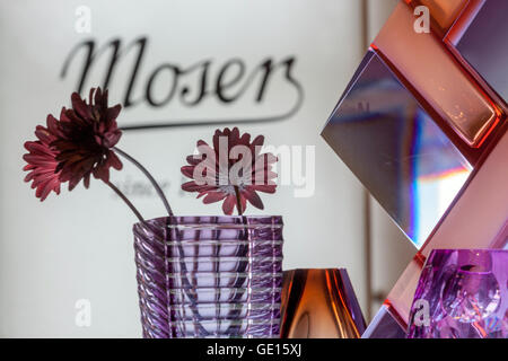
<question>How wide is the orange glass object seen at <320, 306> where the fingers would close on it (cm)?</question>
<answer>around 8.1 cm</answer>
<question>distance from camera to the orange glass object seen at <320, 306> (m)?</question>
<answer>around 0.887 m</answer>
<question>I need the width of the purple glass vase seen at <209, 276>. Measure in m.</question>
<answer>around 0.118 m</answer>
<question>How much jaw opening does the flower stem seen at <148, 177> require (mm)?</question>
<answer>around 5 mm</answer>
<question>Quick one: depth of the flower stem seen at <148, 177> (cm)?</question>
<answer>around 89.1 cm</answer>
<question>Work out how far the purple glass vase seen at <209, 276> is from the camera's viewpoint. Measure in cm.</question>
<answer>around 78.5 cm</answer>
